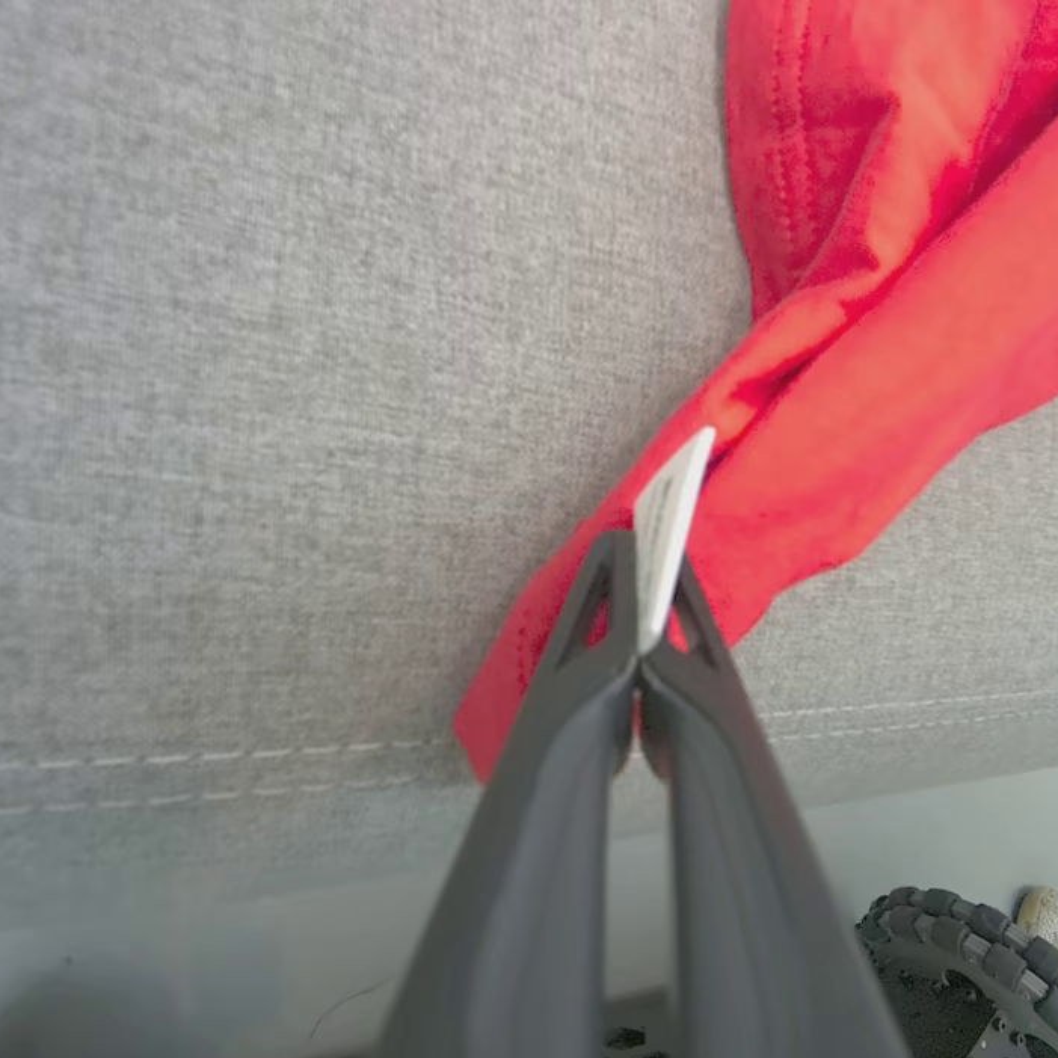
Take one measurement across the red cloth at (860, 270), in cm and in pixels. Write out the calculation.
Physical size: about 8.0 cm
Endpoints: (726, 90), (980, 431)
Size in the image = sqrt((980 - 726)^2 + (431 - 90)^2) = 425 px
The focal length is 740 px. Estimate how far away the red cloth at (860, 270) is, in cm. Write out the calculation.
Distance = focal length * physical size / size in the image = 740 * 8.0 / 425 = 13.9 cm
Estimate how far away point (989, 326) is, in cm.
12.8
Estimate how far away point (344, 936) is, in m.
0.356
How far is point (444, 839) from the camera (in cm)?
12.1
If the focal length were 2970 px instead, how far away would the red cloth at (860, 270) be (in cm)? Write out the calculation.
Distance = focal length * physical size / size in the image = 2970 * 8.0 / 425 = 55.9 cm
